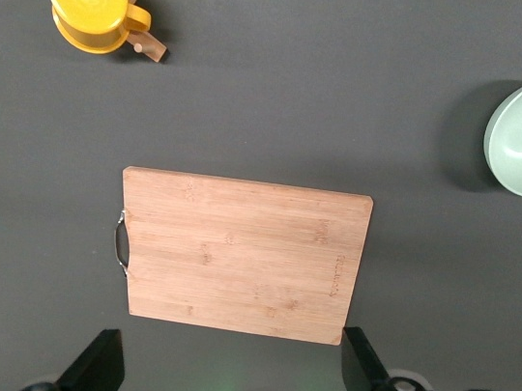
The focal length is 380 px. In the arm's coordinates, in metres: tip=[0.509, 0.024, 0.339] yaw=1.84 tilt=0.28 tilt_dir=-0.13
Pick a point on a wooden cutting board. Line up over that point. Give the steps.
Wooden cutting board: pixel (248, 257)
Going straight down, the gripper lands at: (277, 167)
Gap right in the picture ≈ -0.040 m
Gap up in the picture ≈ -0.127 m
Picture right, in the arm's axes = (cos(yaw), sin(yaw)) = (cos(1.84), sin(1.84)) = (-0.266, 0.964)
Picture up, in the arm's axes = (-sin(yaw), cos(yaw)) = (-0.964, -0.266)
Move = gap right · picture right + gap up · picture up = -0.040 · (-0.266, 0.964) + (-0.127) · (-0.964, -0.266) = (0.133, -0.005) m
New position = tip + move = (0.509, 0.024) + (0.133, -0.005) = (0.642, 0.019) m
Length of the move = √(0.133² + (-0.005)²) = 0.133 m
Lined up already (within 0.02 m)? 0.133 ≥ 0.02, so no
